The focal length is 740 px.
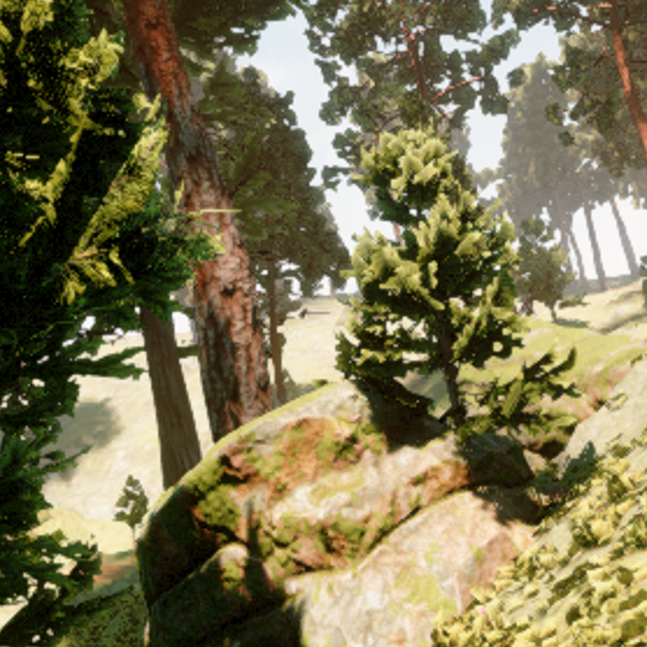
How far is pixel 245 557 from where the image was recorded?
1409cm

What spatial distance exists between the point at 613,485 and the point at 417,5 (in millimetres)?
37396

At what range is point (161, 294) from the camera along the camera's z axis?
26.7 ft

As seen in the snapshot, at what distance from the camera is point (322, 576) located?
13501mm

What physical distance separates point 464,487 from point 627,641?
21.7ft

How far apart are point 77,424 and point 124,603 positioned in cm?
4765

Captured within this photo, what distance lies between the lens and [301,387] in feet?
240

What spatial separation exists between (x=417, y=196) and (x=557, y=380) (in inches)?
185

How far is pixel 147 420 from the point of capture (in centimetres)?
7719

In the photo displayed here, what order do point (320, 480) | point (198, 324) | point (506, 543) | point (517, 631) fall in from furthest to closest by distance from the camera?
point (198, 324) > point (320, 480) > point (506, 543) > point (517, 631)

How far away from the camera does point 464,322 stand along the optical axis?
46.7 feet

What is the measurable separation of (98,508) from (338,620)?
183 feet

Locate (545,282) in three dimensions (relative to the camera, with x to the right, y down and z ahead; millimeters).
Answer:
(15035, -2881, 48462)

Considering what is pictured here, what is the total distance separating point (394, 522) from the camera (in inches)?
539

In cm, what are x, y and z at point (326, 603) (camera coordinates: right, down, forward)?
(16, 453, 1309)

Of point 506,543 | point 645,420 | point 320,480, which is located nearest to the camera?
point 506,543

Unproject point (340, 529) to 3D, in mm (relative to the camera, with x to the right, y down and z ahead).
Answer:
(400, 3471, 13532)

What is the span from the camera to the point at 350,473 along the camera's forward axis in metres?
14.2

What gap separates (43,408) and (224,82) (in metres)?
34.9

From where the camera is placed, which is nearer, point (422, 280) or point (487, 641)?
point (487, 641)

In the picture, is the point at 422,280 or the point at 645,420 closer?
the point at 422,280

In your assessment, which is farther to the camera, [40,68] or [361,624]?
[361,624]

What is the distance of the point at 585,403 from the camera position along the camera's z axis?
62.8 feet
